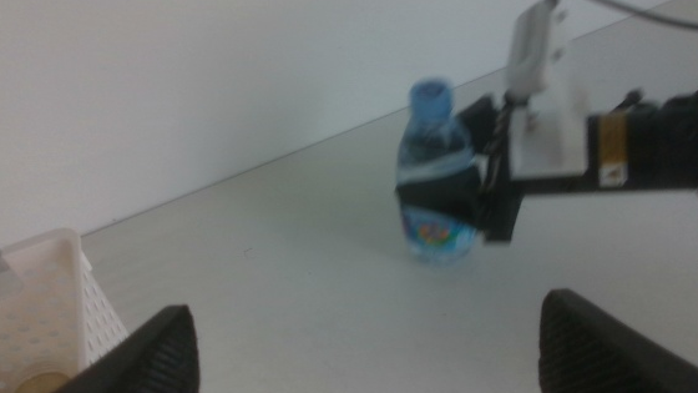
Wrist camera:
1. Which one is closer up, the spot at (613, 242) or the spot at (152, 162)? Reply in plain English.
The spot at (613, 242), it seems.
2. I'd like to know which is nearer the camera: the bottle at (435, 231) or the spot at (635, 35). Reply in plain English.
The bottle at (435, 231), by the look of it.
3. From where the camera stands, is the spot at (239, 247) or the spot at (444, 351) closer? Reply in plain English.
Going with the spot at (444, 351).
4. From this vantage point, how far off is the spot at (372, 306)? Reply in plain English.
That's 50.0 centimeters.
